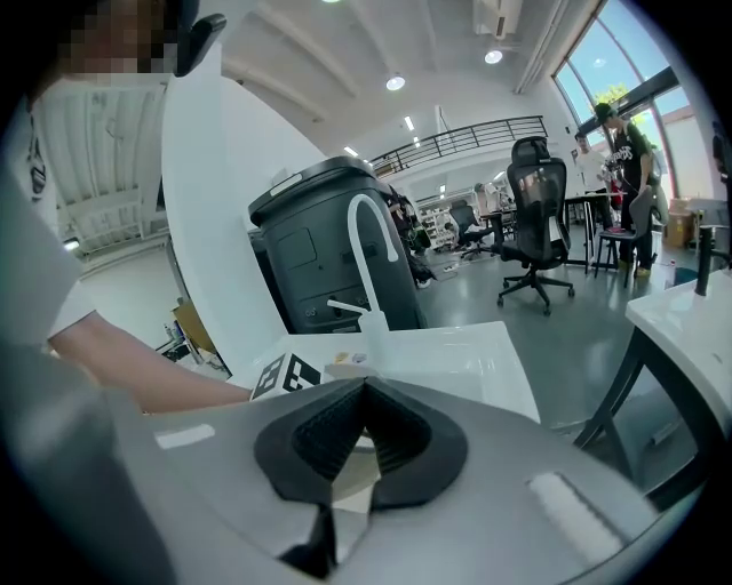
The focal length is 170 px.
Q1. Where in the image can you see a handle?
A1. (x=348, y=306)

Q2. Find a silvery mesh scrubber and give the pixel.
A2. not found

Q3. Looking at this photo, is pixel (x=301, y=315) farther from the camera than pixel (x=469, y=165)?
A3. nope

